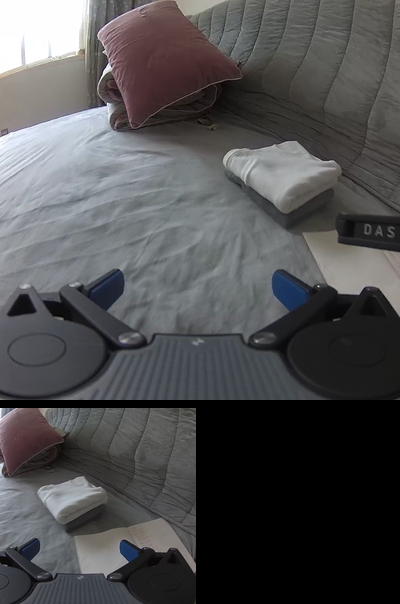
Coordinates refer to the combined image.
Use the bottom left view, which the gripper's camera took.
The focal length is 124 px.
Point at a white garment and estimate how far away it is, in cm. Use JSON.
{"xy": [74, 498], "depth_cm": 35.4}
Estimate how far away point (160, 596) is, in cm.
3.5
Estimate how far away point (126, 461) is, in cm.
46.0
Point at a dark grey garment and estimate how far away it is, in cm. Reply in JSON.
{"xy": [87, 518], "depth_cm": 37.0}
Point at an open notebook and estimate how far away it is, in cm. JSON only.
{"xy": [112, 544], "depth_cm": 30.2}
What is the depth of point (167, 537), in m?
0.30
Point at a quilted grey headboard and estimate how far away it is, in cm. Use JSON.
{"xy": [153, 450], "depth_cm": 35.0}
